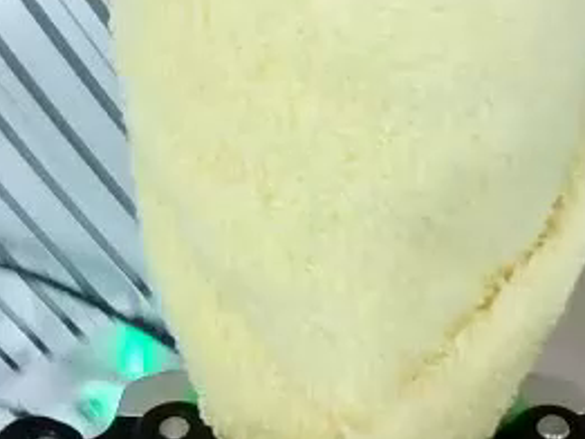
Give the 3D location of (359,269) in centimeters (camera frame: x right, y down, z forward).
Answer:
(0.8, 0.6, 9.4)

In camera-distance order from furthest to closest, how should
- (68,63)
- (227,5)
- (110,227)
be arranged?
(110,227)
(68,63)
(227,5)

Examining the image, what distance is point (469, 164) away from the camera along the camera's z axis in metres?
0.09

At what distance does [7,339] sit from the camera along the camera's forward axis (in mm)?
508

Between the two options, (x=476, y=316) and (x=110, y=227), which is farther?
(x=110, y=227)

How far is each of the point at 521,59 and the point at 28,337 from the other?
0.47 meters

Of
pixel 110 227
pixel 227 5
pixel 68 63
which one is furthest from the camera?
pixel 110 227

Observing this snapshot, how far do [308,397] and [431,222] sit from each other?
28 millimetres

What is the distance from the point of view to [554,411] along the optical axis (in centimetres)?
11.0

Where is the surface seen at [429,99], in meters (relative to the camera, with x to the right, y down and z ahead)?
(0.015, -0.013, 0.088)

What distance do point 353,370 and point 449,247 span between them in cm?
1.9

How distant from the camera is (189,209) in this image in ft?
0.33

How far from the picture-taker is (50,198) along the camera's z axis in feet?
1.52

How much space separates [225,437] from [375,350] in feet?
0.09

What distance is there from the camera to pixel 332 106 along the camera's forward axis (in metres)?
0.09

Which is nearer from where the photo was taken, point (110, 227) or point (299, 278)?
point (299, 278)

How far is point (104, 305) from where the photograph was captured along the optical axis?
49.6 centimetres

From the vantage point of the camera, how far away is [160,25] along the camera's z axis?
0.306 feet

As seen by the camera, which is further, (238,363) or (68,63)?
(68,63)

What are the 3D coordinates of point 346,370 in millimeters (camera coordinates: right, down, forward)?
(6, 19, 99)

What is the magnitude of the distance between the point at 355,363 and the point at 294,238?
0.058ft

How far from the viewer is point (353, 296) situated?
0.10 meters
